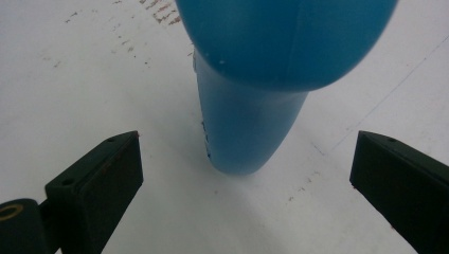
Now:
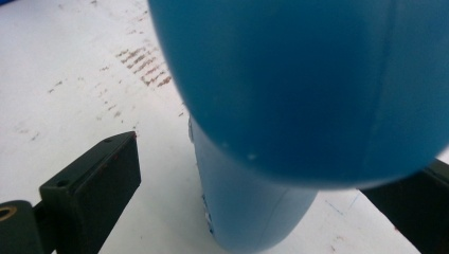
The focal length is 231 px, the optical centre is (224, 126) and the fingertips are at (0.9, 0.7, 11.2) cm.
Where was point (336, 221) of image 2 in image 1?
[316, 160]
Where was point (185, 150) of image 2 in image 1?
[192, 87]
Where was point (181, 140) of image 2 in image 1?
[189, 78]
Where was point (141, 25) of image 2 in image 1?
out of view
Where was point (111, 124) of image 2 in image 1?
[125, 58]
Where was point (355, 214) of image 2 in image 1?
[334, 156]
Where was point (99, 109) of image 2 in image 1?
[113, 43]
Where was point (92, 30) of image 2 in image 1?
out of view
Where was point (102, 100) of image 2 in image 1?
[116, 34]
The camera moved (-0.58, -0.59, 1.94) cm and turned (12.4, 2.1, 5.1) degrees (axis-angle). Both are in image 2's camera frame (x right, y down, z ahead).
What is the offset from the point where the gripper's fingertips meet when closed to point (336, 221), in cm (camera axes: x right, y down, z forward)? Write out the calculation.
Match in image 1: (316, 160)
Lens distortion: small
With the camera's turn undone = (316, 160) rotated by (-12.4, -2.1, -5.1) degrees = (316, 204)
Shift in x = 316 − 336 = -20 px
Pixels from centre = 316 − 224 = 92 px
Depth = (focal length × move right − pixels from centre × move ahead) / shift = (231 × (-0.58) − 92 × 1.94) / (-20) = (-133.98 − 178.48) / (-20) = -312.46 / (-20) = 15.6 cm
Right of the camera = (x − centre x) × depth / focal length = (336 − 224) × 15.6 / 231 = 7.6 cm
Down from the camera = (y − centre y) × depth / focal length = (221 − 126) × 15.6 / 231 = 6.4 cm
From the fingertips = (right, down, depth) − fingertips = (7.6, 6.4, 15.6) − (0.9, 0.7, 11.2) = (6.7, 5.7, 4.4) cm
Would the fingertips close on that exact spot? no
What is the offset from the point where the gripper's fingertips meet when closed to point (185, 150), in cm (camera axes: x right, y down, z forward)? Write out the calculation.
Match in image 1: (192, 87)
Lens distortion: small
With the camera's turn undone = (192, 87) rotated by (-12.4, -2.1, -5.1) degrees = (183, 141)
Shift in y = 141 − 150 = -9 px, too small to triangulate
Depth by eye ≈ 18.8 cm
Right of the camera = (x − centre x) × depth / focal length = (185 − 224) × 18.8 / 231 = -3.2 cm
Down from the camera = (y − centre y) × depth / focal length = (150 − 126) × 18.8 / 231 = 2.0 cm
From the fingertips = (right, down, depth) − fingertips = (-3.2, 2.0, 18.8) − (0.9, 0.7, 11.2) = (-4.1, 1.3, 7.6) cm
Would the fingertips close on that exact spot? no
